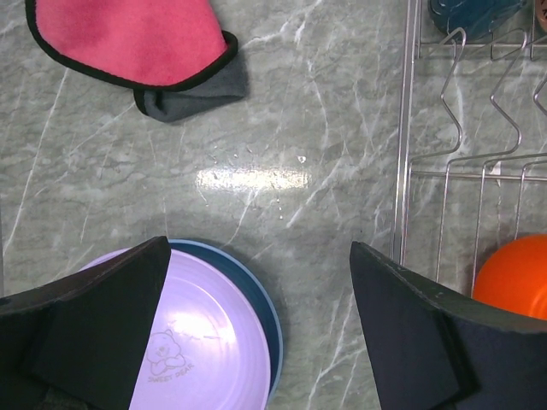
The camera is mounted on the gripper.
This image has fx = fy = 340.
The blue plate at pixel (251, 285) is located 16.3 centimetres from the end effector's fingertips.
